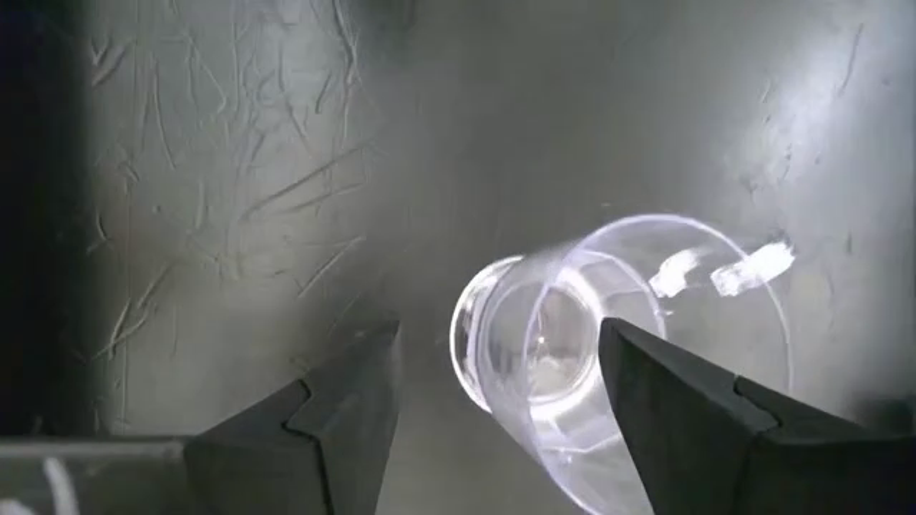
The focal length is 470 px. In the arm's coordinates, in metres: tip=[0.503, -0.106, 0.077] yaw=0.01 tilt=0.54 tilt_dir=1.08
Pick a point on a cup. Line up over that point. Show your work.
Cup: at (561, 344)
Where the gripper would land: (443, 335)
Gap right in the picture ≈ 0.042 m
Gap up in the picture ≈ -0.003 m
Picture right, in the arm's axes = (cos(yaw), sin(yaw)) = (cos(0.01), sin(0.01)) = (1.000, 0.010)
Picture up, in the arm's axes = (-sin(yaw), cos(yaw)) = (-0.010, 1.000)
Move = gap right · picture right + gap up · picture up = 0.042 · (1.000, 0.010) + (-0.003) · (-0.010, 1.000) = (0.042, -0.003) m
Target = tip + move = (0.503, -0.106) + (0.042, -0.003) = (0.545, -0.109) m
Distance to move = √(0.042² + (-0.003)²) = 0.042 m
Lined up before moving (within 0.02 m)? 0.042 ≥ 0.02, so no
